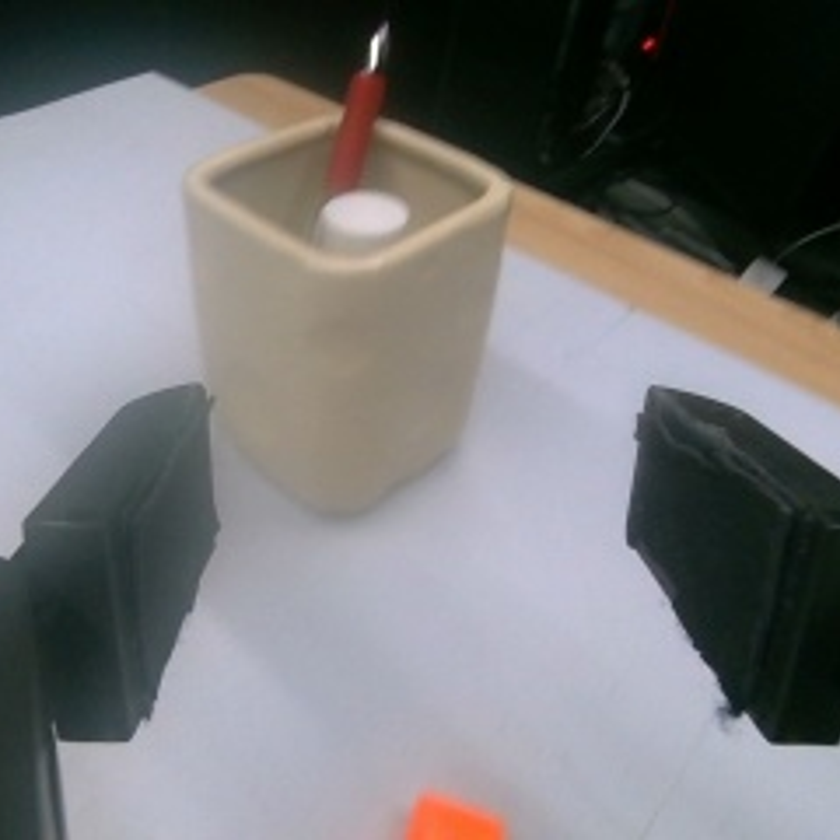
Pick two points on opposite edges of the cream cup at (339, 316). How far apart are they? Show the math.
Actual span ~ 9.4 cm
Opposite edges: (197, 308), (487, 325)
Span in pixels = sqrt((487 - 197)**2 + (325 - 308)**2) = 290 px
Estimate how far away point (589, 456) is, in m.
0.30
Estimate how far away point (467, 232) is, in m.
0.22
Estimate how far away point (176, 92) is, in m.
0.53
